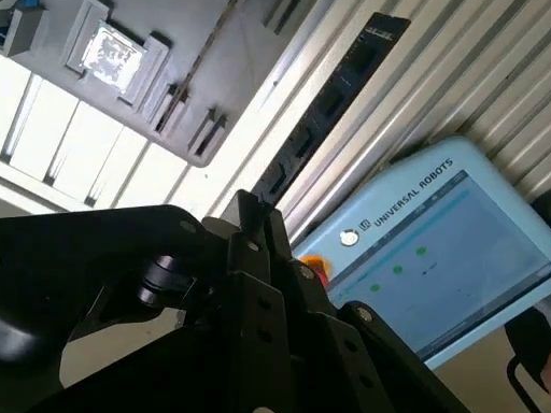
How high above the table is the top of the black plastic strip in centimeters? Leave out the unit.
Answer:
21.6
